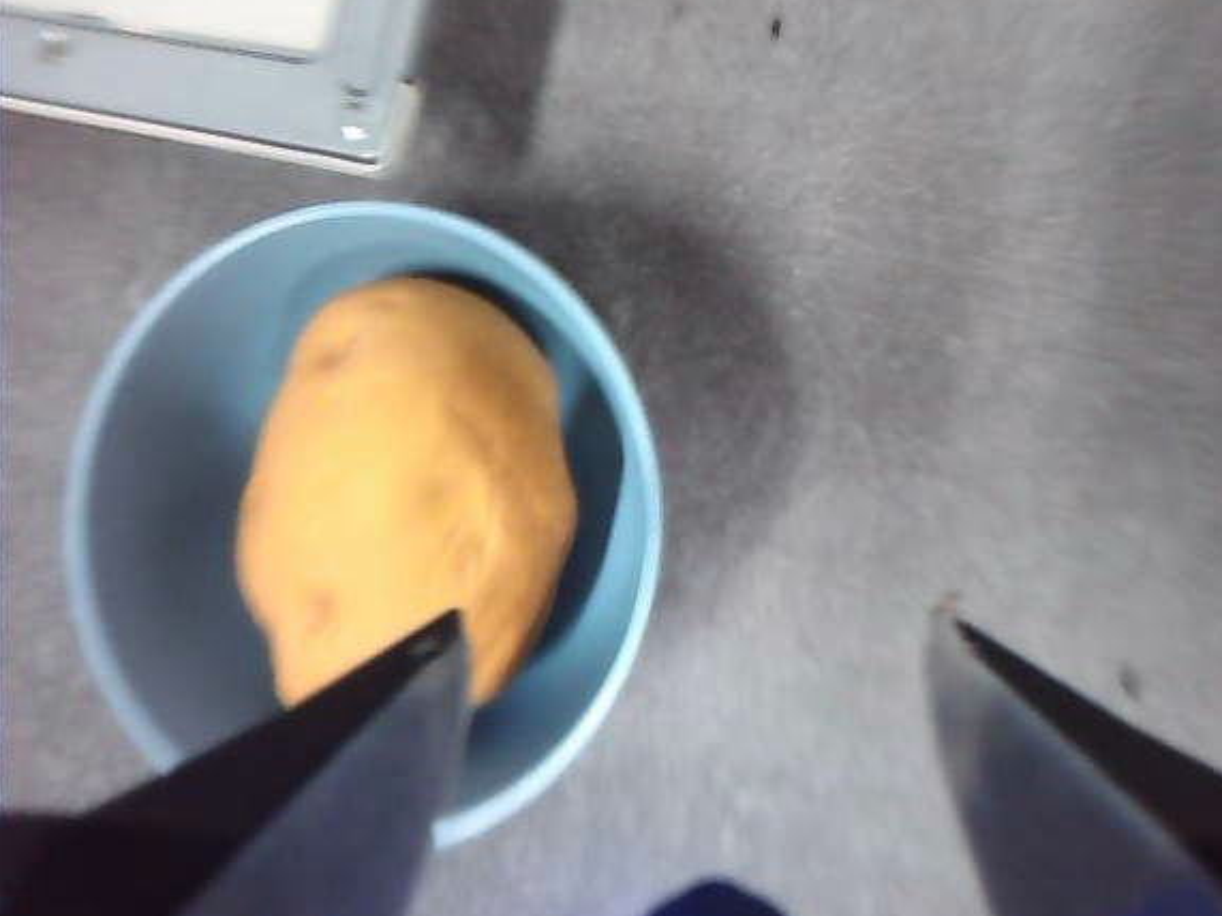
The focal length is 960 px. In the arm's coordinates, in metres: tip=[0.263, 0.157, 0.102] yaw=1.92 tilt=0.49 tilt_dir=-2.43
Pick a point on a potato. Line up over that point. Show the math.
Potato: at (409, 493)
Where the gripper would land: (769, 595)
Offset right in the image ~ -0.061 m
Offset up in the image ~ 0.020 m
Image right, in the arm's axes = (cos(yaw), sin(yaw)) = (cos(1.92), sin(1.92)) = (-0.342, 0.940)
Image up, in the arm's axes = (-sin(yaw), cos(yaw)) = (-0.940, -0.342)
Move = offset right * image right + offset up * image up = -0.061 * (-0.342, 0.940) + 0.020 * (-0.940, -0.342) = (0.002, -0.064) m
New position = tip + move = (0.263, 0.157) + (0.002, -0.064) = (0.265, 0.093) m
Length of the move = sqrt(0.002**2 + (-0.064)**2) = 0.064 m
Lined up before moving (within 0.02 m)? 0.064 >= 0.02, so no
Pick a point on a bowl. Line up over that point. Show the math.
Bowl: at (172, 638)
Where the gripper would land: (769, 595)
Offset right in the image ~ -0.123 m
Offset up in the image ~ -0.011 m
Image right, in the arm's axes = (cos(yaw), sin(yaw)) = (cos(1.92), sin(1.92)) = (-0.342, 0.940)
Image up, in the arm's axes = (-sin(yaw), cos(yaw)) = (-0.940, -0.342)
Move = offset right * image right + offset up * image up = -0.123 * (-0.342, 0.940) + (-0.011) * (-0.940, -0.342) = (0.052, -0.112) m
New position = tip + move = (0.263, 0.157) + (0.052, -0.112) = (0.315, 0.045) m
Length of the move = sqrt(0.052**2 + (-0.112)**2) = 0.123 m
Lined up before moving (within 0.02 m)? 0.123 >= 0.02, so no
